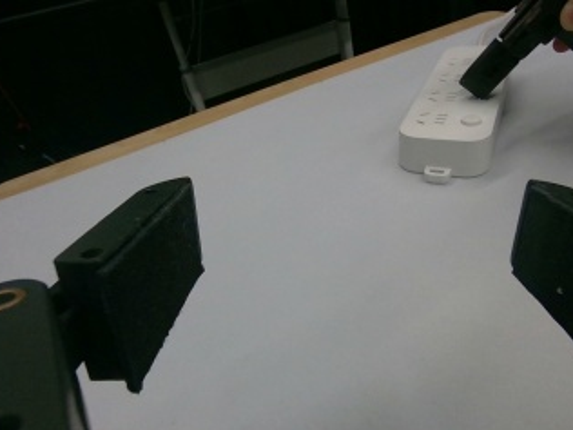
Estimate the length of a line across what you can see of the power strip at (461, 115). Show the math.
Actual span ≈ 7.2 cm
Edges: (412, 104), (497, 123)
Apparent span = √((497 - 412)² + (123 - 104)²) = 87 px
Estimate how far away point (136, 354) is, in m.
0.076
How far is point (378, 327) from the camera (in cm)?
20.6
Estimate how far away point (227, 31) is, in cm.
175.1
